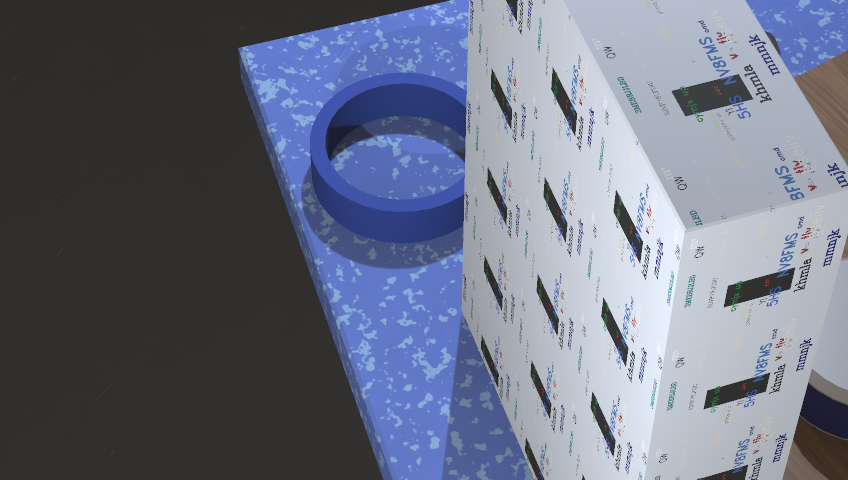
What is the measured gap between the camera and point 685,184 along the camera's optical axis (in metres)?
0.604

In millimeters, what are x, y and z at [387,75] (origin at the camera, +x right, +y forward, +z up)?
(-18, 994, 83)

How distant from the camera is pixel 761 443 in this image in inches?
27.94

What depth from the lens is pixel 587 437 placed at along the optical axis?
763 millimetres

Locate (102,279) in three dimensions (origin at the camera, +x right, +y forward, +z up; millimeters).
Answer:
(-339, 2075, -42)

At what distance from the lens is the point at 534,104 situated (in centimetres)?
71.7

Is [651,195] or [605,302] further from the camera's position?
[605,302]

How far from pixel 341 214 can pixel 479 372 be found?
0.360ft

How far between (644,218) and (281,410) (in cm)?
137.4

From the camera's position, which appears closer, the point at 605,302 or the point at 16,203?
the point at 605,302

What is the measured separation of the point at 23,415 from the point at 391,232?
1102mm

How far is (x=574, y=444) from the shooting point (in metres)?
0.786

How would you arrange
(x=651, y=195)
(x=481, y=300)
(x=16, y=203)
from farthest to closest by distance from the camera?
(x=16, y=203) > (x=481, y=300) > (x=651, y=195)

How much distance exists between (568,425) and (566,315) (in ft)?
0.198

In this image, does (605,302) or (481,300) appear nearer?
(605,302)

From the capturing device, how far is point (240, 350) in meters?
2.018

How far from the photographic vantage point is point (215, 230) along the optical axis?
83.32 inches

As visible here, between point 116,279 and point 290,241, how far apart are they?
188 millimetres

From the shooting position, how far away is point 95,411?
1.971 m

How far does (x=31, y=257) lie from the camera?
6.869ft

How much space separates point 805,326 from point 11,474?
4.556ft

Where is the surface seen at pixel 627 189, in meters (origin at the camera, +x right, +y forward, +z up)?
(0.066, 0.636, 0.016)

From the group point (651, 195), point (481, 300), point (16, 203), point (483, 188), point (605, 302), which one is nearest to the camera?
point (651, 195)
